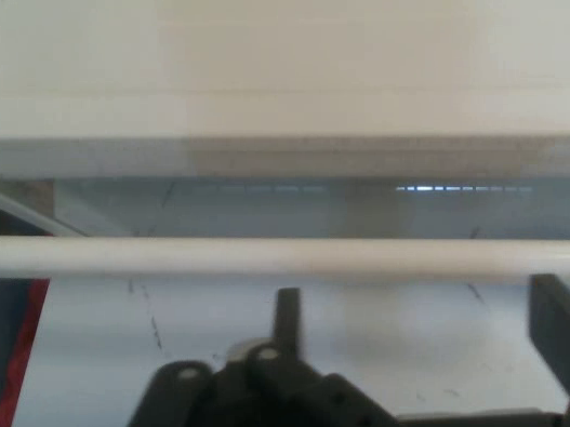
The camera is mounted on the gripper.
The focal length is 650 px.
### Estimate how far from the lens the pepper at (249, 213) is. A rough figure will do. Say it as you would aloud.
no pepper visible

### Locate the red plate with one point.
no red plate in this image

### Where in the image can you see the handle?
(305, 258)

